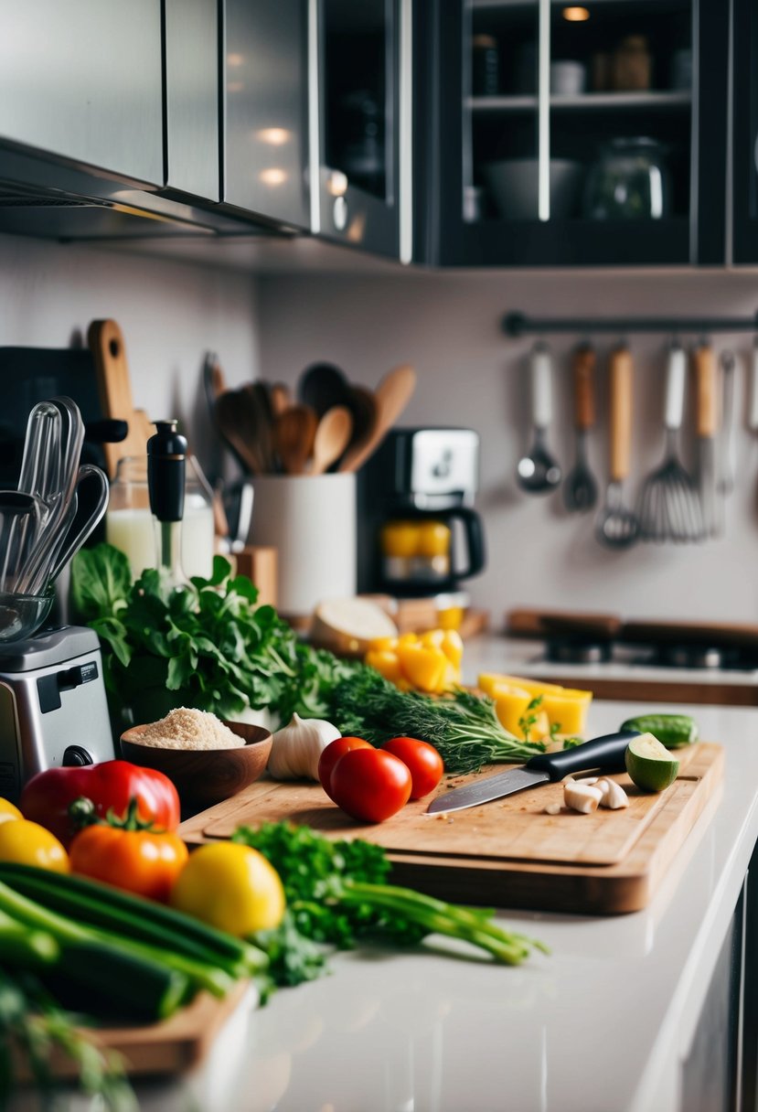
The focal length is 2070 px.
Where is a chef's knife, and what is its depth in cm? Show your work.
Pixel: (540, 772)
Edge pixels: (429, 807), (635, 736)
Size in pixels = √((635 - 429)² + (807 - 736)²) = 218 px
Real size ≈ 22.5 cm
Depth = focal length · real size / size in pixels = 2070 · 22.5 / 218 = 213.6 cm
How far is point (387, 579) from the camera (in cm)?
314.6
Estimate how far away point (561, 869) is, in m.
1.856
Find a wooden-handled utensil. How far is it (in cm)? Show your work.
Pixel: (620, 454)
Edge pixels: (616, 546), (620, 346)
Size in pixels = √((620 - 616)² + (546 - 346)²) = 200 px
Real size ≈ 30.7 cm
Depth = focal length · real size / size in pixels = 2070 · 30.7 / 200 = 317.7 cm
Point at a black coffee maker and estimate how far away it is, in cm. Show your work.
Pixel: (421, 513)
Edge pixels: (405, 597), (436, 428)
Size in pixels = √((436 - 405)² + (597 - 428)²) = 172 px
Real size ≈ 26.1 cm
Depth = focal length · real size / size in pixels = 2070 · 26.1 / 172 = 314.1 cm
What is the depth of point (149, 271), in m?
2.809
